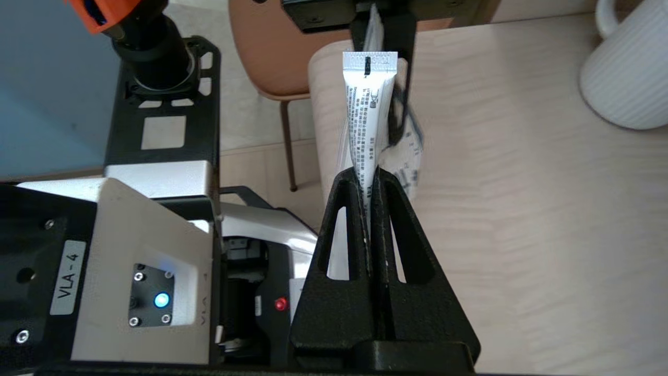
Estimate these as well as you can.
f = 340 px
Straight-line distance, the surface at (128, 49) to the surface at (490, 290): 0.492 m.
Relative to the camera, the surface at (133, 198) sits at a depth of 0.256 m.
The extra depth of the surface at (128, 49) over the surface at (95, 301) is 0.226 m.
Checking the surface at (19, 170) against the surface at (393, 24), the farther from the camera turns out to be the surface at (19, 170).
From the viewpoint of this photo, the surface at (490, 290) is 0.259 m away.
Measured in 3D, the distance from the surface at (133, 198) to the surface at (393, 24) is 0.222 m.
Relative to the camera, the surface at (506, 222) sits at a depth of 0.279 m.
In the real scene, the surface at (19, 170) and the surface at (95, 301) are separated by 1.123 m, point to point.
